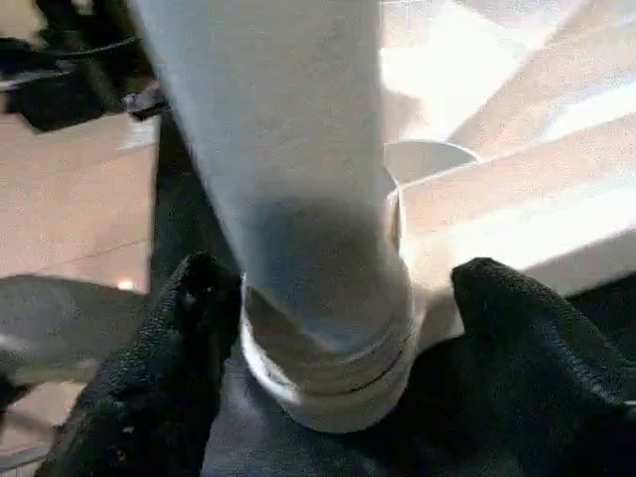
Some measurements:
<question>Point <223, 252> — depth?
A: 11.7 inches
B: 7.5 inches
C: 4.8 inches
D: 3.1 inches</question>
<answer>B</answer>
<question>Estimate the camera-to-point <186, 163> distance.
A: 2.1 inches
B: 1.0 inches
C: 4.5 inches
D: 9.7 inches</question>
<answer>D</answer>
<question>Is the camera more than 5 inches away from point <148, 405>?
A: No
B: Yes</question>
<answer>A</answer>
